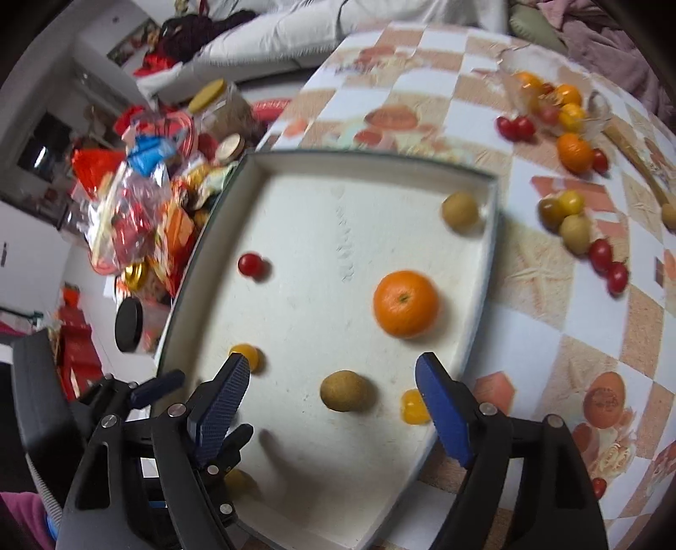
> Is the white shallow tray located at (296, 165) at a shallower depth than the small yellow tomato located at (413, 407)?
no
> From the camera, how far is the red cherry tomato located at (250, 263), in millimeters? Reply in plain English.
The range from the camera to the red cherry tomato located at (250, 263) is 191 mm.
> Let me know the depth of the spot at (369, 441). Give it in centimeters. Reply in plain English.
The distance between the lens and the spot at (369, 441) is 14.6 cm.
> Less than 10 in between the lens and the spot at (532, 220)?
yes
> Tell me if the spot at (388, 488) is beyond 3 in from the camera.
yes
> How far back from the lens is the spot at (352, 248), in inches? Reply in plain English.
The spot at (352, 248) appears at a camera distance of 7.2 in.
